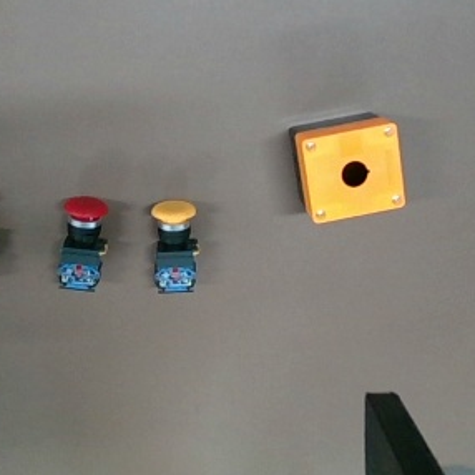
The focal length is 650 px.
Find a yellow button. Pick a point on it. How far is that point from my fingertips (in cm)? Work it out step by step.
Where the fingertips would meet: at (175, 406), depth ≈ 16.4 cm
Yellow button: at (171, 211), depth ≈ 55.5 cm
Ahead = object depth − fingertip depth = 55.5 − 16.4 = 39.1 cm
Right of the fingertips ≈ -2.9 cm
Down from the fingertips ≈ -2.6 cm
Total distance = √(ahead² + right² + down²) = √(39.1² + (-2.9)² + (-2.6)²) = 39.3 cm
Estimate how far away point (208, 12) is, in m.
0.54
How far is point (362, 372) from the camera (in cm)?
62.9
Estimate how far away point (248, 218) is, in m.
0.58
